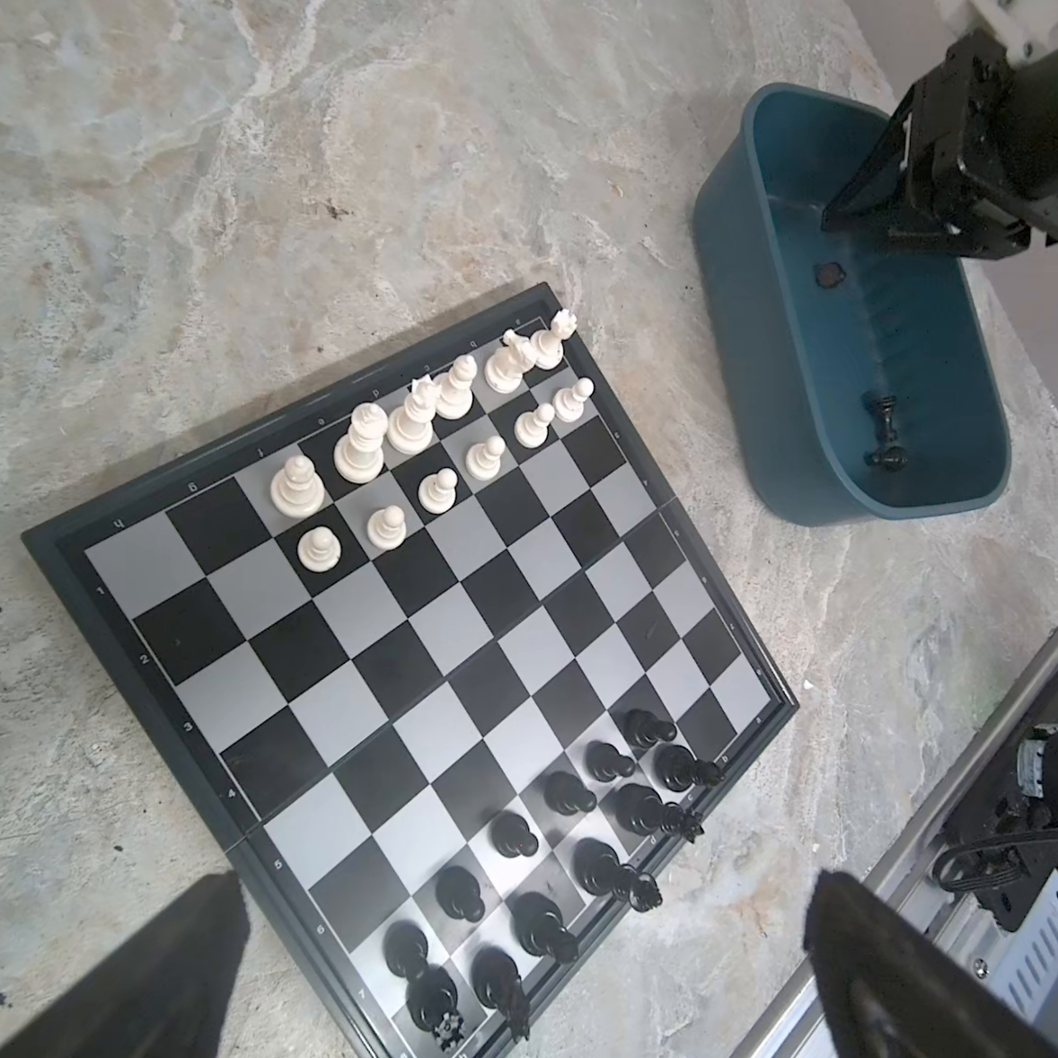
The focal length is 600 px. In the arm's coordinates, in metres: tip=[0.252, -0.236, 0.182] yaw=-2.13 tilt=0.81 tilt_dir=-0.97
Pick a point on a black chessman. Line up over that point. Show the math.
Black chessman: at (606, 877)
Going straight down, the gripper lands at: (365, 805)
Offset right in the picture ~ 0.099 m
Offset up in the picture ~ -0.030 m
Picture right, in the arm's axes = (cos(yaw), sin(yaw)) = (cos(-2.13), sin(-2.13)) = (-0.531, -0.848)
Picture up, in the arm's axes = (-sin(yaw), cos(yaw)) = (0.848, -0.531)
Move = offset right * picture right + offset up * picture up = 0.099 * (-0.531, -0.848) + (-0.030) * (0.848, -0.531) = (-0.078, -0.068) m
New position = tip + move = (0.252, -0.236) + (-0.078, -0.068) = (0.174, -0.304) m
Length of the move = sqrt((-0.078)**2 + (-0.068)**2) = 0.103 m
Lined up to begin with (within 0.02 m)? 0.103 >= 0.02, so no
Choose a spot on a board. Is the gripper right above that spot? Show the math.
Board: at (367, 705)
Going straight down, the gripper lands at: (365, 805)
Offset right in the picture ~ -0.002 m
Offset up in the picture ~ 0.035 m
Picture right, in the arm's axes = (cos(yaw), sin(yaw)) = (cos(-2.13), sin(-2.13)) = (-0.531, -0.848)
Picture up, in the arm's axes = (-sin(yaw), cos(yaw)) = (0.848, -0.531)
Move = offset right * picture right + offset up * picture up = -0.002 * (-0.531, -0.848) + 0.035 * (0.848, -0.531) = (0.031, -0.017) m
New position = tip + move = (0.252, -0.236) + (0.031, -0.017) = (0.283, -0.253) m
Length of the move = sqrt(0.031**2 + (-0.017)**2) = 0.035 m
Lined up (within 0.02 m)? 0.035 >= 0.02, so no
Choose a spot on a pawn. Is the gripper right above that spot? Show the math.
Pawn: at (534, 424)
Going straight down, the gripper lands at: (365, 805)
Offset right in the picture ~ 0.066 m
Offset up in the picture ~ 0.155 m
Picture right, in the arm's axes = (cos(yaw), sin(yaw)) = (cos(-2.13), sin(-2.13)) = (-0.531, -0.848)
Picture up, in the arm's axes = (-sin(yaw), cos(yaw)) = (0.848, -0.531)
Move = offset right * picture right + offset up * picture up = 0.066 * (-0.531, -0.848) + 0.155 * (0.848, -0.531) = (0.096, -0.138) m
New position = tip + move = (0.252, -0.236) + (0.096, -0.138) = (0.348, -0.374) m
Length of the move = sqrt(0.096**2 + (-0.138)**2) = 0.168 m
Lined up (within 0.02 m)? 0.168 >= 0.02, so no
